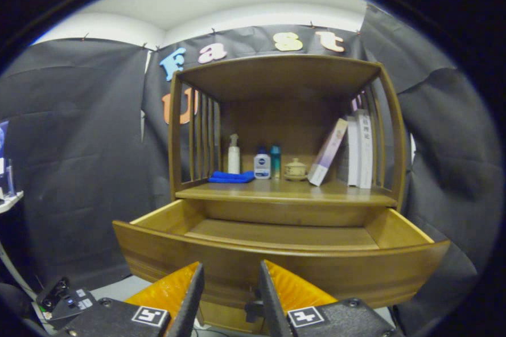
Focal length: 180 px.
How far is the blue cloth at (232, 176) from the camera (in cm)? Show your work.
Physical span ≈ 15.1 cm
Edges: (210, 177), (254, 176)
Span in the image = √((254 − 210)² + (177 − 176)²) = 44 px
Distance = focal length × physical span / span in the image = 180 × 15.1 / 44 = 61.8 cm
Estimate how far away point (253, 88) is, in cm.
54.3
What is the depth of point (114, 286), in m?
0.93
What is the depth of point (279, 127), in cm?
66.3
